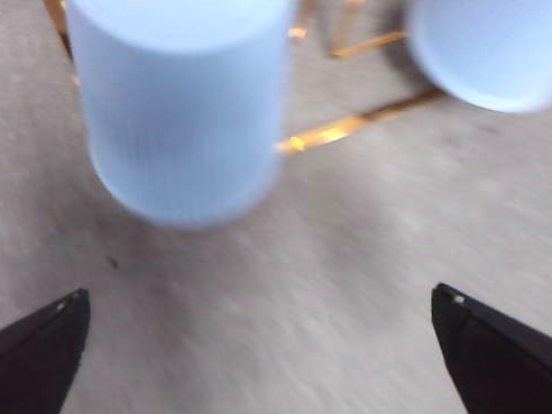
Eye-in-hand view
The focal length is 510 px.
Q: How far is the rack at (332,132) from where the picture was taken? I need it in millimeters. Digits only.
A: 284
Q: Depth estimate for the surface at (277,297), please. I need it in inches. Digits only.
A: 10.0
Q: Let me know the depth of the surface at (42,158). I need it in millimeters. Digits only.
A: 260
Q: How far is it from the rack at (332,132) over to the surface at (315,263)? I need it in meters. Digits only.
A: 0.074
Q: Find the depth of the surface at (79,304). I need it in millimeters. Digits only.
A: 122
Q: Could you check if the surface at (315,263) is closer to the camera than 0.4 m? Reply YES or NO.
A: YES
